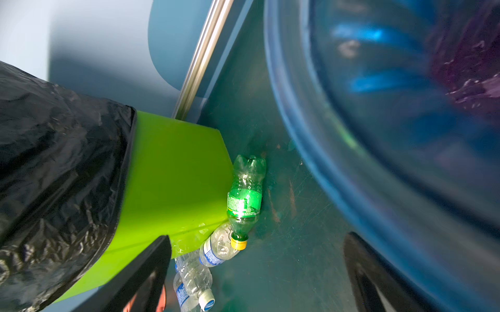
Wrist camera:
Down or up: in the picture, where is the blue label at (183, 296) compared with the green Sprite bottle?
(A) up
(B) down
(B) down
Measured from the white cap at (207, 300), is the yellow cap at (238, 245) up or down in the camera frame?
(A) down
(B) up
(B) up
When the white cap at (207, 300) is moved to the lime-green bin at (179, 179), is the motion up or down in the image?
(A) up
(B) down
(A) up
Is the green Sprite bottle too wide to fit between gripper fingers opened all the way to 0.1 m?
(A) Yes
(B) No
(B) No
